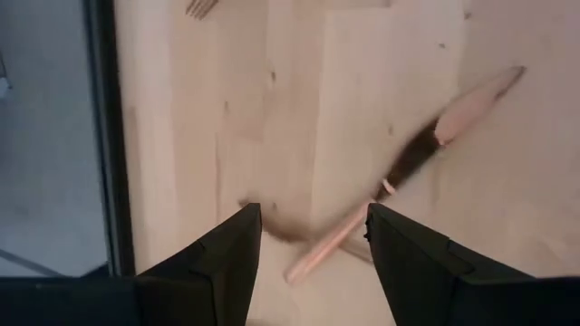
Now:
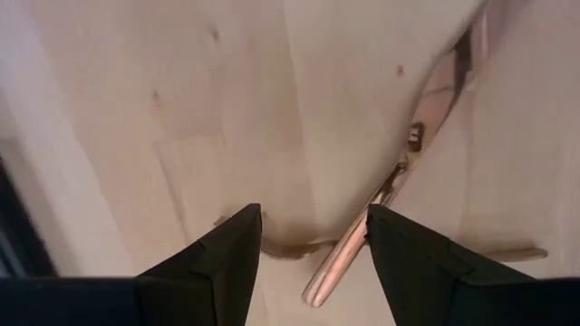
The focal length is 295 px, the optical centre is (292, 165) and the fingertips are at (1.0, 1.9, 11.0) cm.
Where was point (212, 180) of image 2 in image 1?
[246, 170]
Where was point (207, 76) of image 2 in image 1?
[261, 100]
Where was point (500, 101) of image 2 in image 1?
[463, 171]
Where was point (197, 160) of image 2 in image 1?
[240, 154]
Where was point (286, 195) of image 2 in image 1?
[293, 193]
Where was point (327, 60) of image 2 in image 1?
[342, 109]
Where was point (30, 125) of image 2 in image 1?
[146, 102]
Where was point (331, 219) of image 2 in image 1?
[320, 219]
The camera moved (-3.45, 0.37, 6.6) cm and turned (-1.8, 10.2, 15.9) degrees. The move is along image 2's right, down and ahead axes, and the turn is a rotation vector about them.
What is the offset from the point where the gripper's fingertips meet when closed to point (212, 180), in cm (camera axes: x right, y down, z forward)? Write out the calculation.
Match in image 1: (246, 170)
Lens distortion: small
Without the rotation = (246, 170) rotated by (1.8, -10.2, -15.9) degrees = (193, 181)
Parallax in x = 193 − 212 = -19 px
Pixels from centre = 193 − 292 = -99 px
Depth = (focal length × move right − pixels from centre × move ahead) / parallax = (295 × (-3.45) − (-99) × 6.6) / (-19) = (-1017.75 − (-653.4)) / (-19) = -364.35 / (-19) = 19.2 cm
Right of the camera = (x − centre x) × depth / focal length = (212 − 292) × 19.2 / 295 = -5.2 cm
Down from the camera = (y − centre y) × depth / focal length = (180 − 165) × 19.2 / 295 = 1.0 cm
Offset = (right, down, depth) − fingertips = (-5.2, 1.0, 19.2) − (1.0, 1.9, 11.0) = (-6.2, -0.9, 8.2) cm
Between the fingers? no
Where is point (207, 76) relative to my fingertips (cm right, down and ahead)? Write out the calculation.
Match in image 1: (261, 100)
Lens distortion: small
Without the rotation = (261, 100) rotated by (1.8, -10.2, -15.9) degrees = (187, 106)
Parallax in y = 106 − 76 = 30 px
Pixels from centre = 106 − 165 = -59 px
Depth = (focal length × move down − pixels from centre × move ahead) / parallax = (295 × 0.37 − (-59) × 6.6) / 30 = (109.15 − (-389.4)) / 30 = 498.55 / 30 = 16.6 cm
Right of the camera = (x − centre x) × depth / focal length = (207 − 292) × 16.6 / 295 = -4.8 cm
Down from the camera = (y − centre y) × depth / focal length = (76 − 165) × 16.6 / 295 = -5.0 cm
Offset = (right, down, depth) − fingertips = (-4.8, -5.0, 16.6) − (1.0, 1.9, 11.0) = (-5.8, -6.9, 5.6) cm
Between the fingers? no
